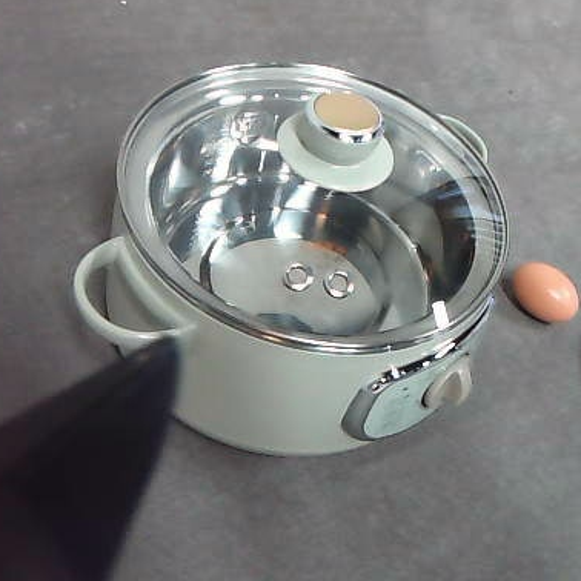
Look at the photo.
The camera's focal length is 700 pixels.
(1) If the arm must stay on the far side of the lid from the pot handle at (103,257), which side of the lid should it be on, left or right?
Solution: Right
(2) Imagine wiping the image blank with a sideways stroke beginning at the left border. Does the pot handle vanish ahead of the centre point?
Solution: Yes
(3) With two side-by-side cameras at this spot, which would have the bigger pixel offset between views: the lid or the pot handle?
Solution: The pot handle
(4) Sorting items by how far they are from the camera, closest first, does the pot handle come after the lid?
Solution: No
